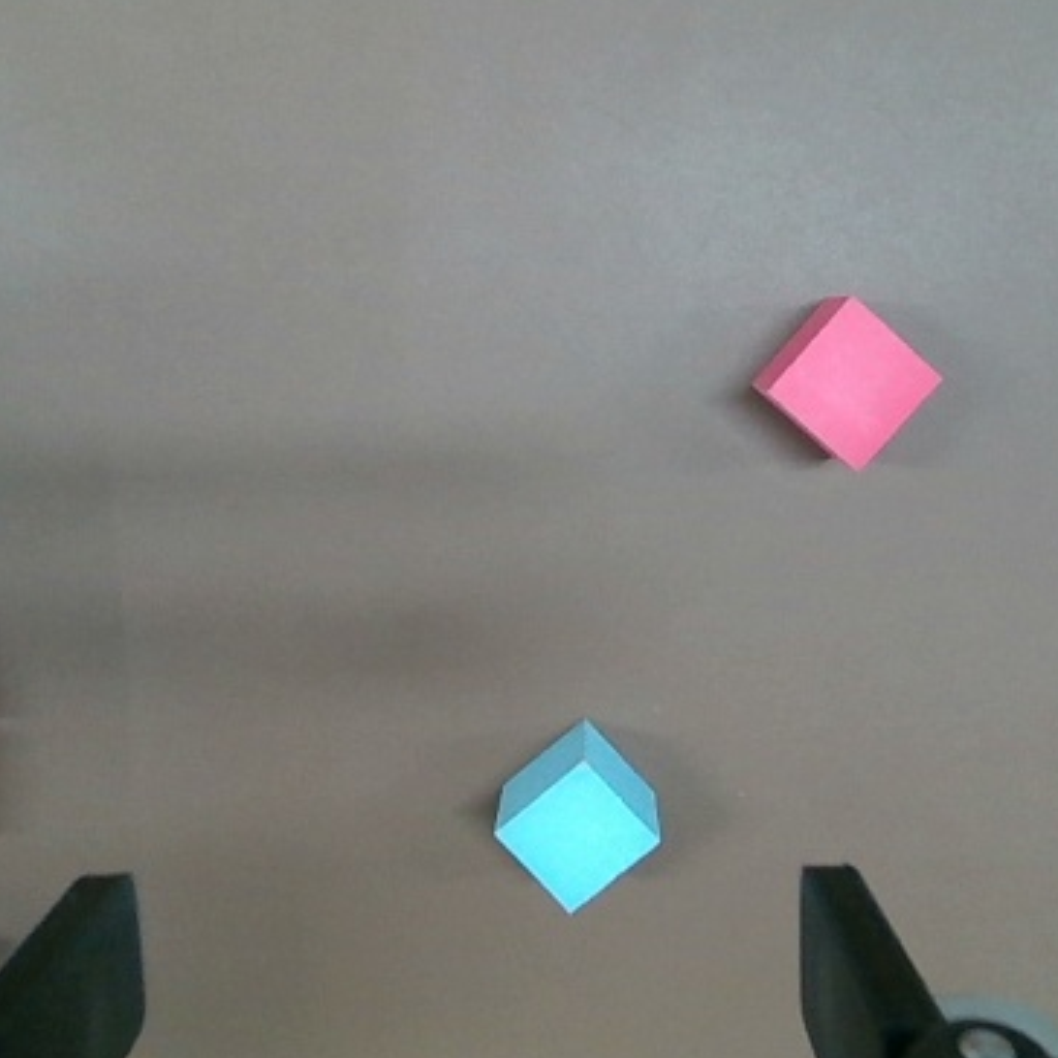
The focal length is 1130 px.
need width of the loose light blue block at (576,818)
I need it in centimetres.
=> Something like 7.7 centimeters.
